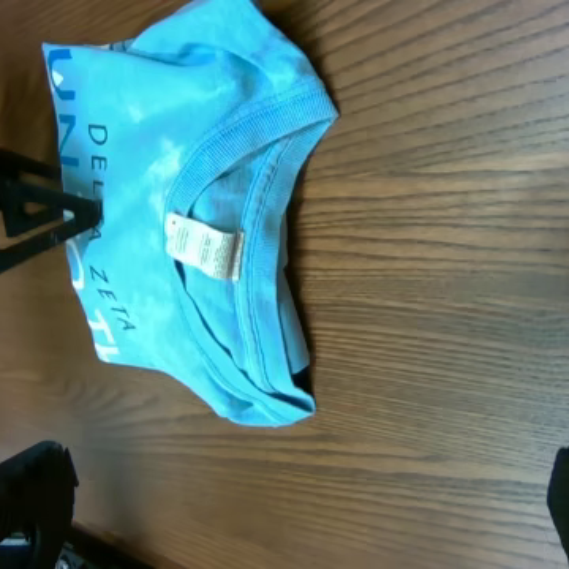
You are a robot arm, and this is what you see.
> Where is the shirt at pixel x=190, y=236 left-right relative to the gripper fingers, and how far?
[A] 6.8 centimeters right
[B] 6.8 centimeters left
[B]
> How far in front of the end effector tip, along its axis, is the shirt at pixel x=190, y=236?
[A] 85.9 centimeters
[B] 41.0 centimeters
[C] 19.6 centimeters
[C]
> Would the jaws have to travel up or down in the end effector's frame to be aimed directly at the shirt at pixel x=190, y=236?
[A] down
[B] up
[A]
